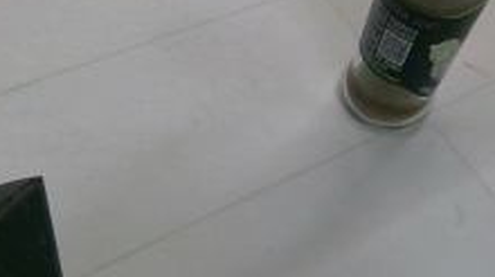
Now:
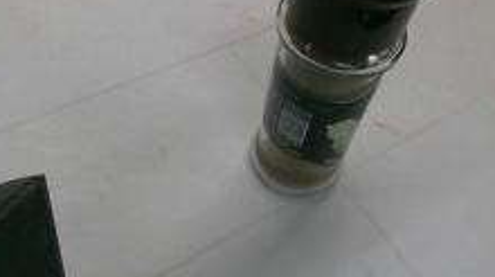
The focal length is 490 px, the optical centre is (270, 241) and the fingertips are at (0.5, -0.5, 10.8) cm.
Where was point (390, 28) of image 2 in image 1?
out of view
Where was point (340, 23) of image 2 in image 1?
out of view
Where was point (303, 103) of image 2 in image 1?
[410, 20]
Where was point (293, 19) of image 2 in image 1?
out of view
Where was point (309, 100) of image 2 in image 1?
[417, 15]
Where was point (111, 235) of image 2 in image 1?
[205, 157]
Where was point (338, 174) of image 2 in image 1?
[428, 109]
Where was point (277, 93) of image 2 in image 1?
[382, 12]
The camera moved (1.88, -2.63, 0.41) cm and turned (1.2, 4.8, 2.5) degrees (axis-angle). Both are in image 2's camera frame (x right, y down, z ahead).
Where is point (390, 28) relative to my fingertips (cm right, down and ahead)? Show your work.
In image 1: out of view, so can't triangulate
Depth by eye ≈ 13.9 cm
Right of the camera = (x - centre x) · depth / focal length = (390 - 270) · 13.9 / 490 = 3.4 cm
Down from the camera = (y - centre y) · depth / focal length = (28 - 241) · 13.9 / 490 = -6.0 cm
Offset = (right, down, depth) - fingertips = (3.4, -6.0, 13.9) - (0.5, -0.5, 10.8) = (2.9, -5.5, 3.1) cm
Between the fingers? no
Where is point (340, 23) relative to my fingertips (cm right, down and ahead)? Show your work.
In image 1: out of view, so can't triangulate
Depth by eye ≈ 13.7 cm
Right of the camera = (x - centre x) · depth / focal length = (340 - 270) · 13.7 / 490 = 2.0 cm
Down from the camera = (y - centre y) · depth / focal length = (23 - 241) · 13.7 / 490 = -6.1 cm
Offset = (right, down, depth) - fingertips = (2.0, -6.1, 13.7) - (0.5, -0.5, 10.8) = (1.5, -5.6, 2.9) cm
Between the fingers? no
